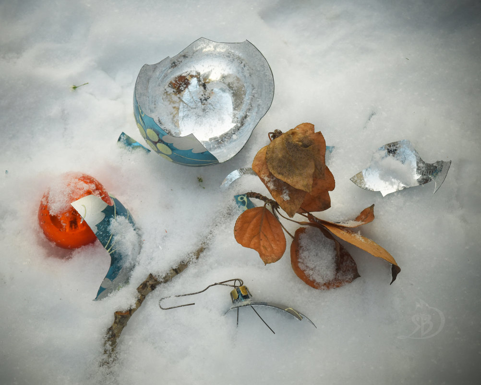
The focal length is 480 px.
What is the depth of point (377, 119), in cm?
28.9
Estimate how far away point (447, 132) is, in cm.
28.6
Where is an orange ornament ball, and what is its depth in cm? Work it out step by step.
Position in the image: (65, 214)
Edges: (57, 245), (81, 173)
Apparent size = sqrt((81 - 57)**2 + (245 - 173)**2) = 76 px
Real size ~ 4.1 cm
Distance = focal length * real size / apparent size = 480 * 4.1 / 76 = 25.9 cm
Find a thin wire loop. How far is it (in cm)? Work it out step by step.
Position in the image: (202, 291)
Edges: (159, 306), (241, 279)
Apparent size = sqrt((241 - 159)**2 + (306 - 279)**2) = 86 px
Real size ~ 4.8 cm
Distance = focal length * real size / apparent size = 480 * 4.8 / 86 = 26.8 cm
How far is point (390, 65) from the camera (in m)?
0.30
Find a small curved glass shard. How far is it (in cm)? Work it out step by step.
Position in the image: (400, 170)
Edges: (350, 179), (450, 165)
Apparent size = sqrt((450 - 350)**2 + (179 - 165)**2) = 101 px
Real size ~ 5.8 cm
Distance = focal length * real size / apparent size = 480 * 5.8 / 101 = 27.6 cm
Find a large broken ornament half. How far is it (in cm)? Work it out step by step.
Position in the image: (203, 101)
Edges: (141, 134), (268, 65)
Apparent size = sqrt((268 - 141)**2 + (134 - 65)**2) = 145 px
Real size ~ 8.2 cm
Distance = focal length * real size / apparent size = 480 * 8.2 / 145 = 27.1 cm
